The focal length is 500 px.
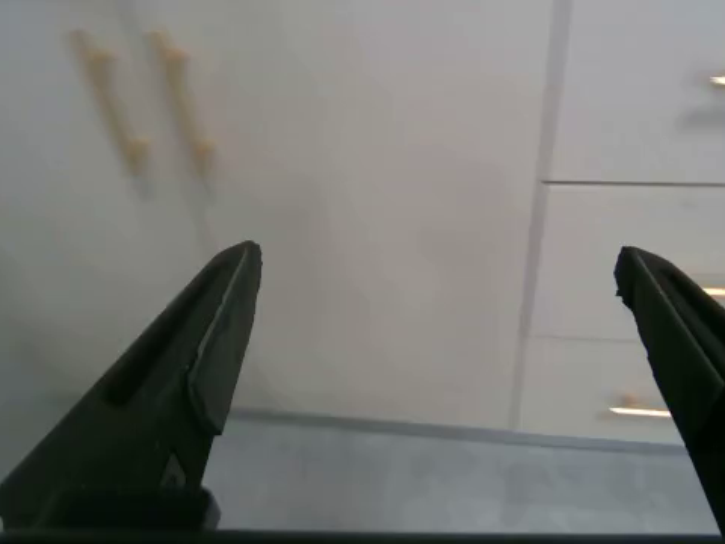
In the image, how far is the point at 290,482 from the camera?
2.744 feet

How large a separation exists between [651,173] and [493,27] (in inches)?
8.64

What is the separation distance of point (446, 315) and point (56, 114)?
0.502m

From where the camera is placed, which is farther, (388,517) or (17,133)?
(388,517)

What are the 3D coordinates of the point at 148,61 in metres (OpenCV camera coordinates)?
(-0.205, -0.204, 0.497)

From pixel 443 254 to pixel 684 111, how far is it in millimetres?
291

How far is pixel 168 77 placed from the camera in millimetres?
507

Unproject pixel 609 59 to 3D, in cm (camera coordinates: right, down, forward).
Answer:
(21.7, -18.6, 41.5)

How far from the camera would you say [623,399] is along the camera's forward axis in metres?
0.713

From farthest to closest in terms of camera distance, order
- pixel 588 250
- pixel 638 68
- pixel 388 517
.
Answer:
1. pixel 388 517
2. pixel 588 250
3. pixel 638 68

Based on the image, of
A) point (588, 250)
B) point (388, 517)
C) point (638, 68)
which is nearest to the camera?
point (638, 68)

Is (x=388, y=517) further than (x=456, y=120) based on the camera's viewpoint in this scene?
Yes

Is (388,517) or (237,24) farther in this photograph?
(388,517)

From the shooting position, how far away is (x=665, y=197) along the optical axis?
493mm

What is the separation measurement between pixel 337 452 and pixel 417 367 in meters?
0.240

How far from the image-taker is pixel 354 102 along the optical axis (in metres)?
0.490

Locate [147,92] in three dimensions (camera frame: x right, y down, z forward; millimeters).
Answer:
(-217, -182, 523)

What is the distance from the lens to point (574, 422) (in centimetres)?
77.4

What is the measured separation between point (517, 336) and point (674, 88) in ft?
1.180

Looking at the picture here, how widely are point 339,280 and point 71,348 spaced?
1.603ft

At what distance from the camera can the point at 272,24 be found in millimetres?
453

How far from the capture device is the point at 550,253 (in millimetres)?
569

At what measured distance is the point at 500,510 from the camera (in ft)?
2.443
